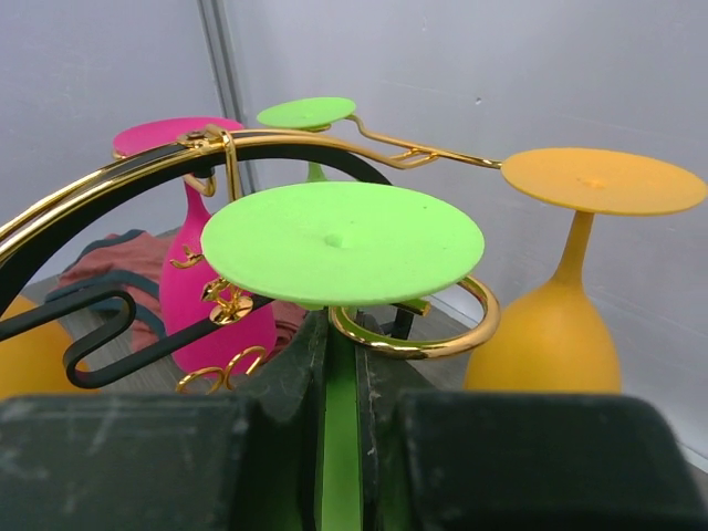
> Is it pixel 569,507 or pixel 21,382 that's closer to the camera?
pixel 569,507
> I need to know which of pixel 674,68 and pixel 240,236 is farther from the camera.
pixel 674,68
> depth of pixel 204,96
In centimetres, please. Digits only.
72.1
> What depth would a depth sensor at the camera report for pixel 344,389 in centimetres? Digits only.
11.1
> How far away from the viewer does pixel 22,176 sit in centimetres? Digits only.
60.8
